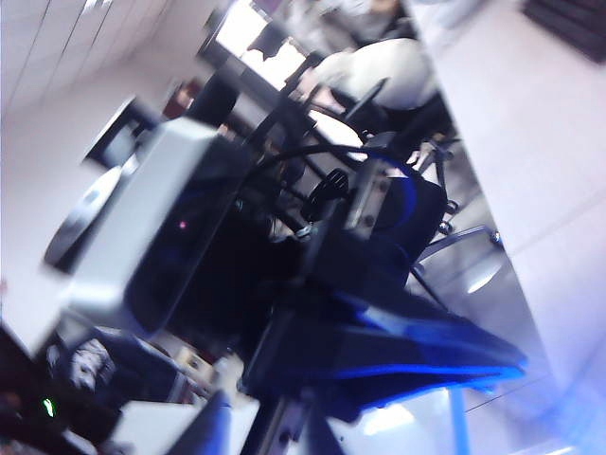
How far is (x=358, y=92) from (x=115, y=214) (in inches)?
75.98

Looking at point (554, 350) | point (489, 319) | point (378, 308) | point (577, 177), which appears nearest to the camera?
point (378, 308)

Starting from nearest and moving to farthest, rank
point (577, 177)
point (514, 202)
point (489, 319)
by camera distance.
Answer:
point (577, 177), point (514, 202), point (489, 319)

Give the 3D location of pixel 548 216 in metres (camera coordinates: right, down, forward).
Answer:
(0.253, -0.010, 0.456)

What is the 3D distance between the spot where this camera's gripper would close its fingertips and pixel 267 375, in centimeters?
6.9

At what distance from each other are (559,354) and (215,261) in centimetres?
30.7

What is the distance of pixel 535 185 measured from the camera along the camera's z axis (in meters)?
0.503

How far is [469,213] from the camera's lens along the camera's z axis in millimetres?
1908

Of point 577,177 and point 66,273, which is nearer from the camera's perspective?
point 66,273

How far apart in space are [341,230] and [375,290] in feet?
0.117

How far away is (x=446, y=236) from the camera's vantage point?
6.027 ft

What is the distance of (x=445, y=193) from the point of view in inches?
56.61

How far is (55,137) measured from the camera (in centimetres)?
419.1

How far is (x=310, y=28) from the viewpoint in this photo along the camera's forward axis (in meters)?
2.795

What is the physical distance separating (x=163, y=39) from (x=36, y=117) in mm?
1884

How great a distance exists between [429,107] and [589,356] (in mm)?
1664

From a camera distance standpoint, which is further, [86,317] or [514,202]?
[514,202]

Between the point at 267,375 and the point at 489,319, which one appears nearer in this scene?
the point at 267,375

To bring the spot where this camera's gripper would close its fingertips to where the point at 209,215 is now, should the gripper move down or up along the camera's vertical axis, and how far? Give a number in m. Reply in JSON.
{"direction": "up", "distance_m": 0.041}

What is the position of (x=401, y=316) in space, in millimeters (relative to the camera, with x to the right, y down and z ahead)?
(33, 32, 152)

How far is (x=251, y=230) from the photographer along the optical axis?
0.193 metres

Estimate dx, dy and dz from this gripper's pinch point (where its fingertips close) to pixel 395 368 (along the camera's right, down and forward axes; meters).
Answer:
(0.039, 0.011, 0.052)

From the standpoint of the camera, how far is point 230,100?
151.7cm

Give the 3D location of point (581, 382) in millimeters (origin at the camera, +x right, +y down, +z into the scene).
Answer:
(203, 116, 320)

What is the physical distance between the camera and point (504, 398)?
1216 millimetres

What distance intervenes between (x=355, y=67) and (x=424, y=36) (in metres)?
0.648

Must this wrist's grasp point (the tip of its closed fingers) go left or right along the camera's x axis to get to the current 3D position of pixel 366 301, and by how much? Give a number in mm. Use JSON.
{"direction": "right", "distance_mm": 31}
